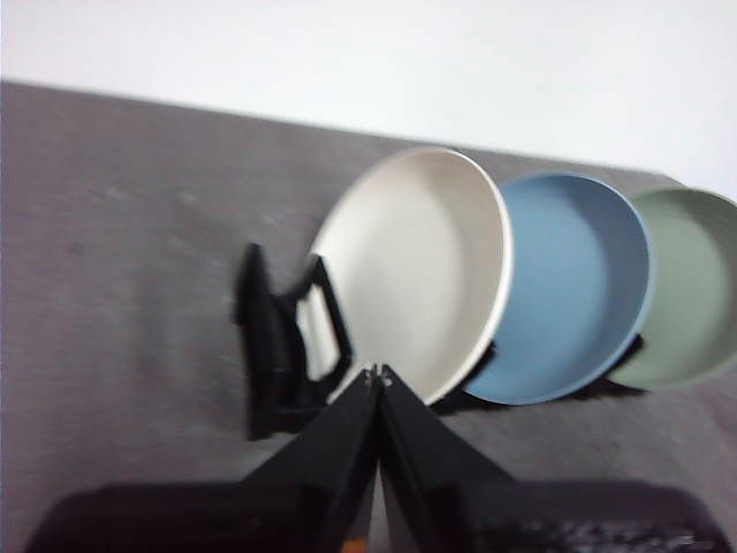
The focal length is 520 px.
The Euclidean distance from the yellow plate seen at (417, 273) to the plate rack seen at (278, 347) measures 12.4 cm.
Of the point at (381, 280) and the plate rack seen at (278, 347), the one sitting further away is the point at (381, 280).
The point at (80, 360) has a depth from the camera of 37.0 cm.
As the crow flies, the point at (652, 475) to the point at (80, 360) is 47.3 cm.
The yellow plate seen at (417, 273) sits 39.9 cm from the camera.
In camera coordinates, the point at (708, 174) has a depth of 114.7 cm.
Relative to the camera, the point at (392, 181) sits at a depth of 42.9 cm.
